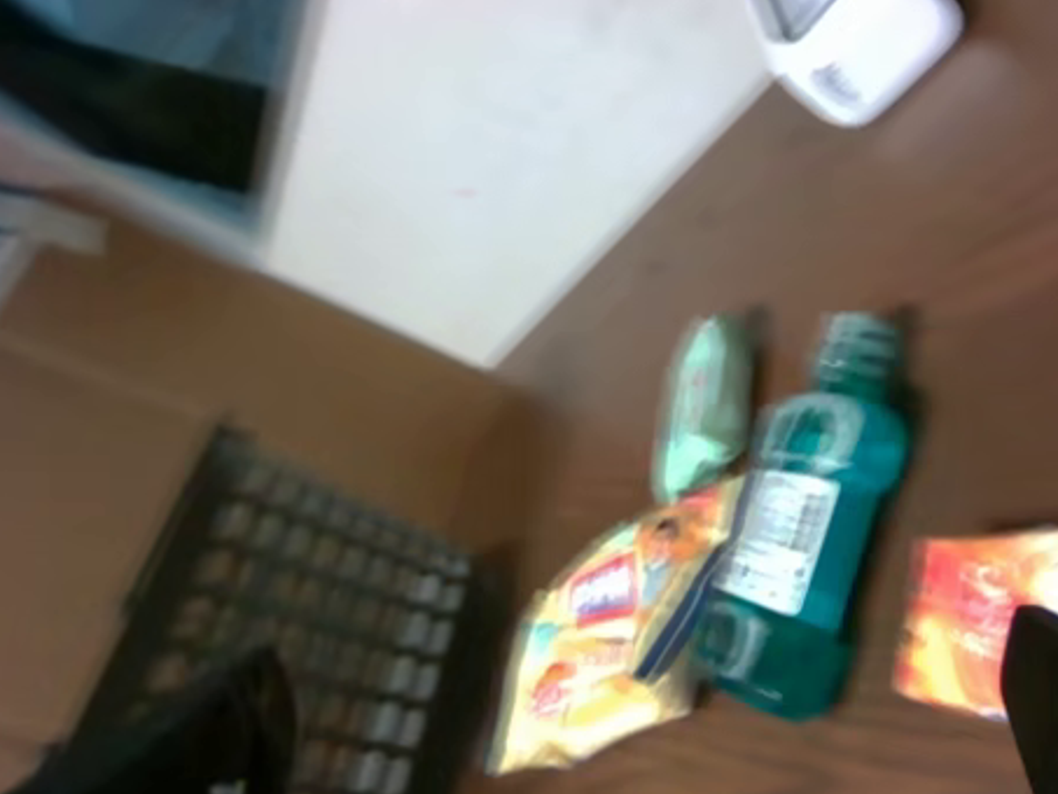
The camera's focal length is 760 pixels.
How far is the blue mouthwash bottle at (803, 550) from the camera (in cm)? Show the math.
Physical size ≈ 16.9 cm
Opposite edges: (755, 705), (875, 319)
Apparent size = sqrt((875 - 755)^2 + (705 - 319)^2) = 404 px
Distance from the camera = focal length * physical size / apparent size = 760 * 16.9 / 404 = 31.8 cm
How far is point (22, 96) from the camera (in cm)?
88.0
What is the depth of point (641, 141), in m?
0.70
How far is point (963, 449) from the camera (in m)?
0.29
